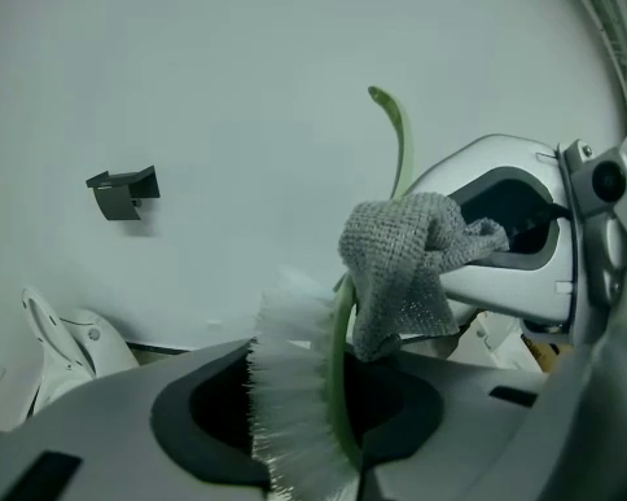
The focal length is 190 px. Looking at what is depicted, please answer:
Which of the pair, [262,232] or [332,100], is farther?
[262,232]

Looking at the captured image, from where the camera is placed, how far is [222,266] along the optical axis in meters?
0.654

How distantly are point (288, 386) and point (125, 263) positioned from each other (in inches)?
34.64

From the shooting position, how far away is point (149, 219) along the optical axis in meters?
0.503

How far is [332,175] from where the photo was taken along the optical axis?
53.5 cm

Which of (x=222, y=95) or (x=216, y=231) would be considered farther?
(x=216, y=231)

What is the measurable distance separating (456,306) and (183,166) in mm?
1608

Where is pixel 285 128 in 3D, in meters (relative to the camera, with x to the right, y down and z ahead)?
(-0.065, -0.310, 0.441)

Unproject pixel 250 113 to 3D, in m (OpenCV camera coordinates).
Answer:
(-0.148, -0.340, 0.403)

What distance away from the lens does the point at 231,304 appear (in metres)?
0.777

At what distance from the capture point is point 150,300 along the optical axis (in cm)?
70.1

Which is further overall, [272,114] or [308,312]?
[272,114]

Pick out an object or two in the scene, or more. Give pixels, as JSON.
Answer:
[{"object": "toilet brush", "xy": [294, 396]}]

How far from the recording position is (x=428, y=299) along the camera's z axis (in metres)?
0.066

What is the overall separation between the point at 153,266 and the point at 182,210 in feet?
0.961

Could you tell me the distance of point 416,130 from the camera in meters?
0.488

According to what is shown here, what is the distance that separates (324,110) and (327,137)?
70 millimetres

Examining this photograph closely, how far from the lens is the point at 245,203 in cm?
53.9
